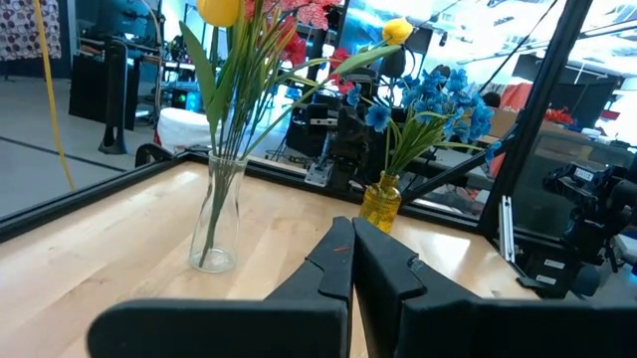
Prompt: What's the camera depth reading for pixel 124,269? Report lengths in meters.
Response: 0.358

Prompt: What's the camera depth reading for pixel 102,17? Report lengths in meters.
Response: 3.797

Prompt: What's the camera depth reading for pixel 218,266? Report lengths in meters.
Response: 0.395

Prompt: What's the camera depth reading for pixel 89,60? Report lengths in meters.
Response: 3.495

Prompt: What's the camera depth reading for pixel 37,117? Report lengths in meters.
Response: 3.345

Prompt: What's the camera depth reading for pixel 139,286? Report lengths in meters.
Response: 0.339

